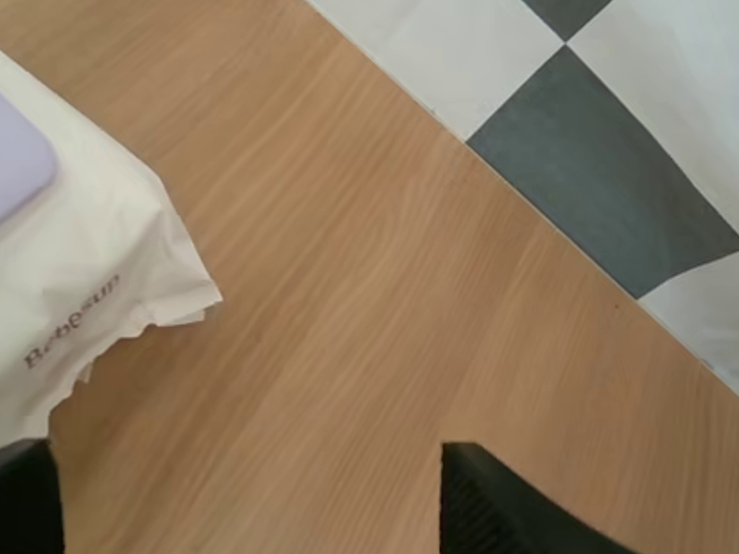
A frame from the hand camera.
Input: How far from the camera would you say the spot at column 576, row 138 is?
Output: 16.3 inches
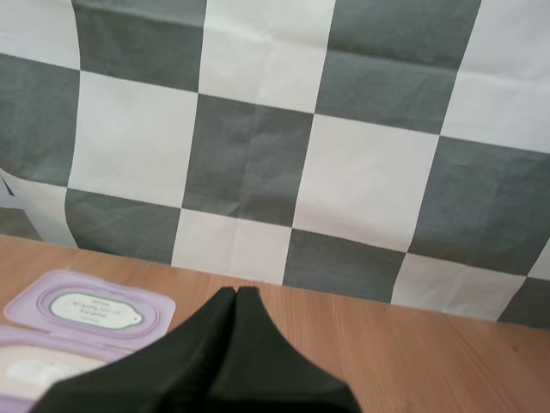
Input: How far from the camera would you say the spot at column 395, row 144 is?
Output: 16.4 inches
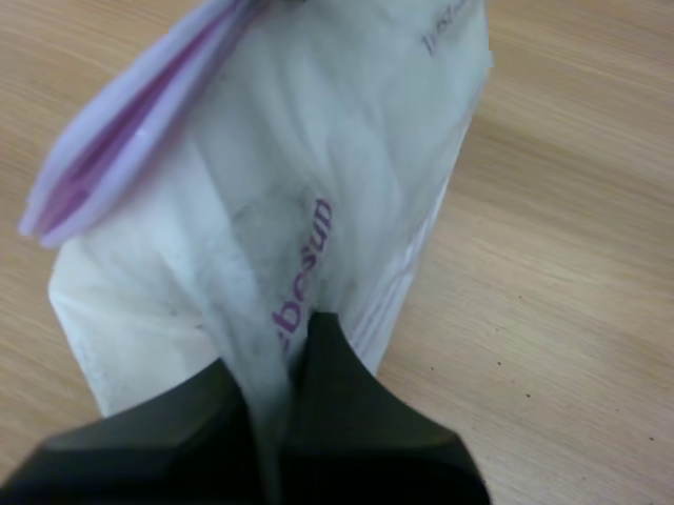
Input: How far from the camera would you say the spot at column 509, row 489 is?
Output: 6.0 inches
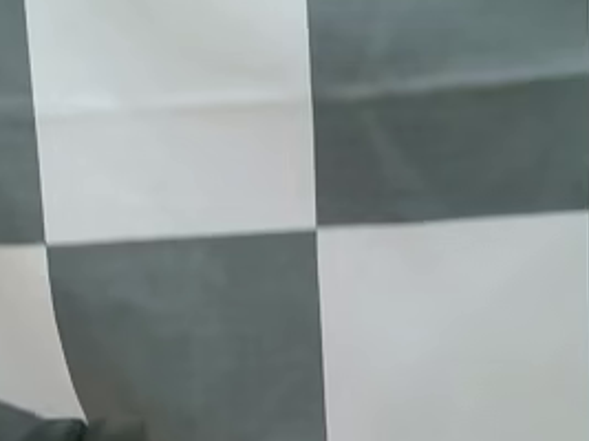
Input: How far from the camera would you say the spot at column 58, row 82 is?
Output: 18.4 inches
